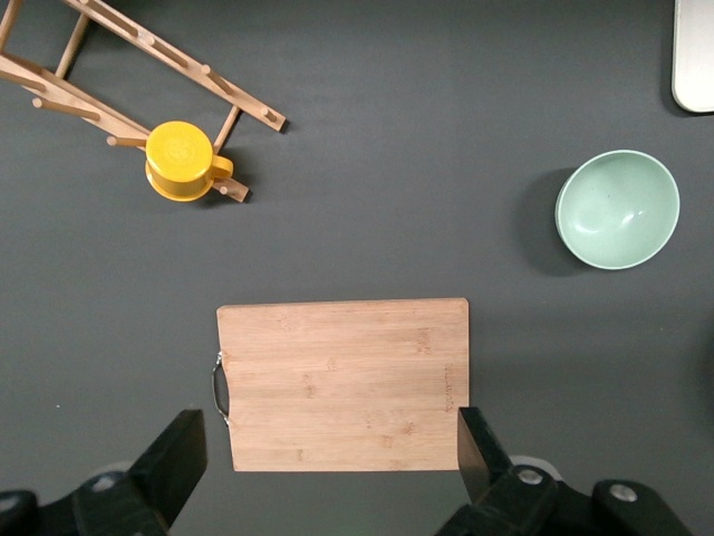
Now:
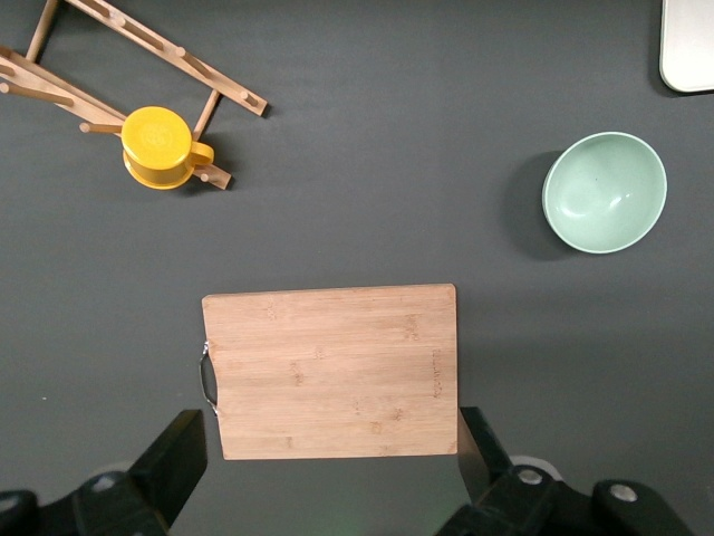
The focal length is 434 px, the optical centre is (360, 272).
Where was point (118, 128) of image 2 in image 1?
[142, 142]
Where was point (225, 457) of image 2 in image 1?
[236, 468]
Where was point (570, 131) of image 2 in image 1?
[583, 149]
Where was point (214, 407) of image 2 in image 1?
[226, 417]
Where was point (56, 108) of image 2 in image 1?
[83, 122]
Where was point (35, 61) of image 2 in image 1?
[63, 78]
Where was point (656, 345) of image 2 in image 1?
[670, 363]
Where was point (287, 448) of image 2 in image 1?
[297, 460]
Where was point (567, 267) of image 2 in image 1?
[580, 283]
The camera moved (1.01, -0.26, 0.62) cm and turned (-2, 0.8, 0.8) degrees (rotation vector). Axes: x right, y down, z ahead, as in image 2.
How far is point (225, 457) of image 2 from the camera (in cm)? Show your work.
Same point in image 1: (236, 468)
Lens distortion: small
Corrected for the turn = (236, 468) rotated by (2, -0.8, -0.8) degrees = (234, 453)
Shift in x = 234 - 225 = 9 px, too small to triangulate
Estimated depth ≈ 61.4 cm
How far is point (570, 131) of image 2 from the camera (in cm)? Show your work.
Same point in image 1: (583, 149)
Lens distortion: small
Corrected for the turn = (583, 149) rotated by (2, -0.8, -0.8) degrees = (576, 130)
Shift in x = 576 - 570 = 6 px, too small to triangulate
Estimated depth ≈ 52.2 cm
